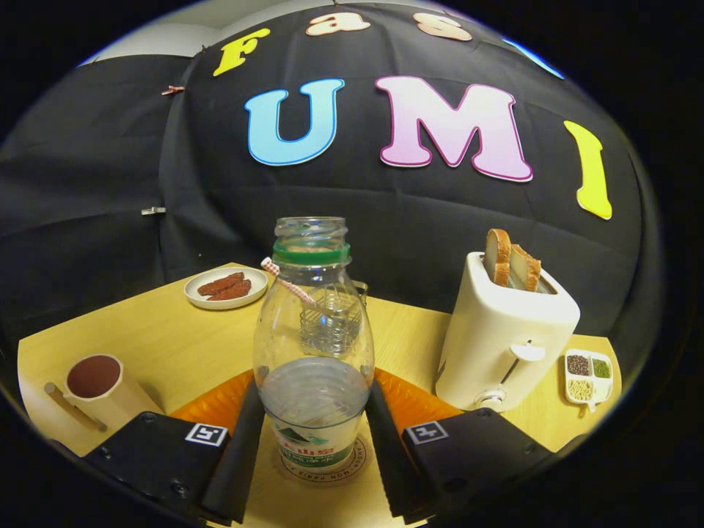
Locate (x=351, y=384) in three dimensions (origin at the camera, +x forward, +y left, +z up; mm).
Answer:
(92, -2, -60)

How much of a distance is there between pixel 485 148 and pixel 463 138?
0.170 ft

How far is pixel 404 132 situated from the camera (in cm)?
44.3

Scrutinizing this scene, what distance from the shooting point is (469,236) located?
461 mm

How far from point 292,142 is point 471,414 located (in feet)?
2.215

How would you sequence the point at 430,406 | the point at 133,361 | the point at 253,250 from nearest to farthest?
the point at 430,406 → the point at 133,361 → the point at 253,250

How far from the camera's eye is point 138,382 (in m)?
0.198

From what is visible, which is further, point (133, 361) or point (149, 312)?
point (149, 312)

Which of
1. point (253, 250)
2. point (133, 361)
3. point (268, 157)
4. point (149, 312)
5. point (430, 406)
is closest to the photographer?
point (430, 406)

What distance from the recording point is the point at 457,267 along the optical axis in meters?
0.489

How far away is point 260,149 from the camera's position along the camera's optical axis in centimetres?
58.7

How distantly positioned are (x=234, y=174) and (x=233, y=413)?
776 mm

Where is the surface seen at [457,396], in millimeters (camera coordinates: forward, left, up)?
(204, -122, -159)

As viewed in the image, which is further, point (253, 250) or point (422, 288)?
point (253, 250)

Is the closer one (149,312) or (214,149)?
(149,312)

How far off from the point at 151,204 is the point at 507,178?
4.036ft

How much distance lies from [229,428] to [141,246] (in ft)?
3.584

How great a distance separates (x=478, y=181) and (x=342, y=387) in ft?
1.634

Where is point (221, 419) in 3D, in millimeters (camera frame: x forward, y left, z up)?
(69, 52, -75)

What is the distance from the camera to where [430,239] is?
0.495 metres

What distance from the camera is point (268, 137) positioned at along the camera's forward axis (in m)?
0.567

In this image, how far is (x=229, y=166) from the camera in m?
0.653

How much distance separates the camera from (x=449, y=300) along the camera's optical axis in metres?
0.517
